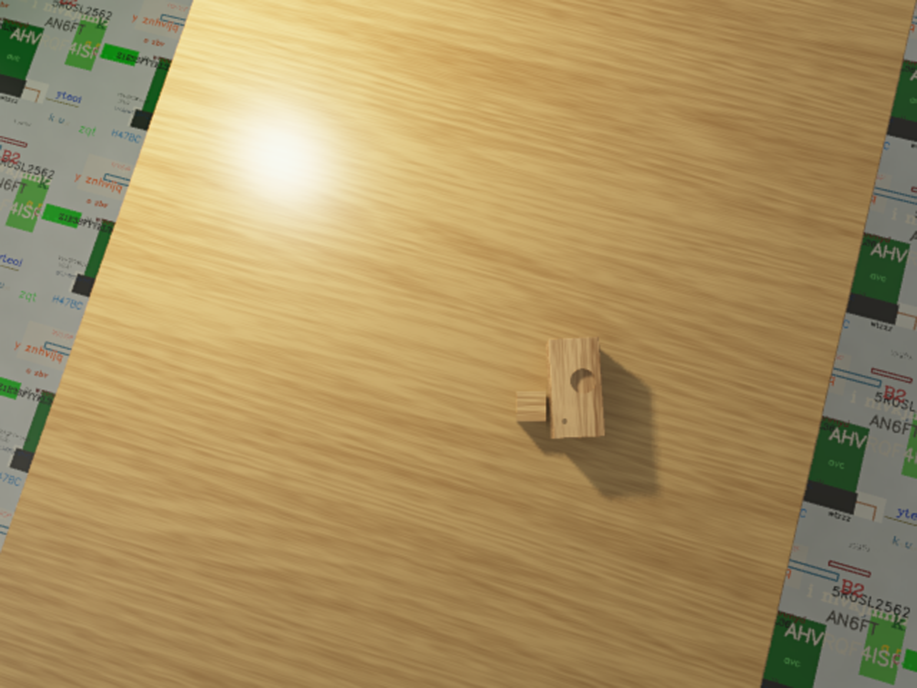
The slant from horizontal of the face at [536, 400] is 0 deg.
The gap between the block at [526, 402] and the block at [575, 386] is 4 millimetres.
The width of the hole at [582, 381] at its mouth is 23 millimetres.
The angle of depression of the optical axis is 82 deg.
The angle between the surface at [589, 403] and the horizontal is 0 deg.
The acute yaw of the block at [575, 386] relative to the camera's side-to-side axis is 88 deg.
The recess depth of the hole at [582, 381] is 6 millimetres.
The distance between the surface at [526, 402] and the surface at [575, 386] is 48 millimetres.
